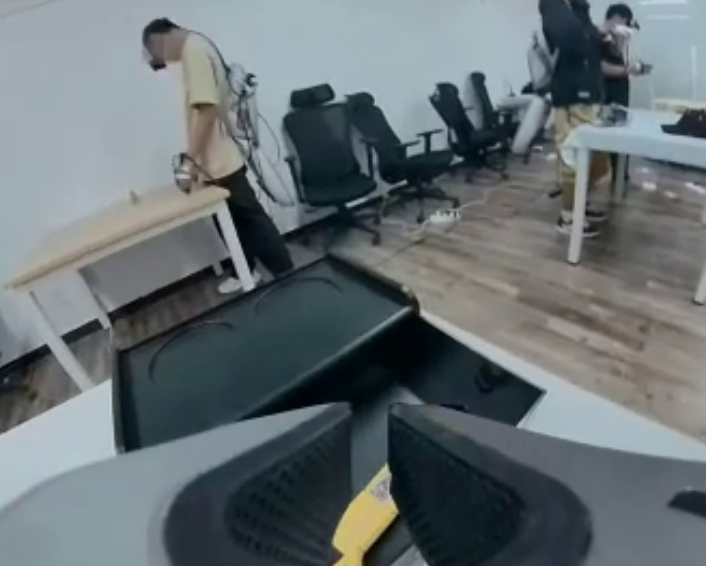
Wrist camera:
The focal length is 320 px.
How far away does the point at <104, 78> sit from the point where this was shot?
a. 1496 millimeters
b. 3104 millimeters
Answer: a
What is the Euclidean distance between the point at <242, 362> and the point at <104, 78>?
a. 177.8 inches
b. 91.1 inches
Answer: b
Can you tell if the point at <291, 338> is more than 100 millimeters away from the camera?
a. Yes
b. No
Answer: a
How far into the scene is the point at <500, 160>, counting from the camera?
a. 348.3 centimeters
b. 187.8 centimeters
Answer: a
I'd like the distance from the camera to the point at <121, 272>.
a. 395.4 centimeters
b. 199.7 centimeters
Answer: b
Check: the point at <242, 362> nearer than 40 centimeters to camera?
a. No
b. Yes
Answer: b
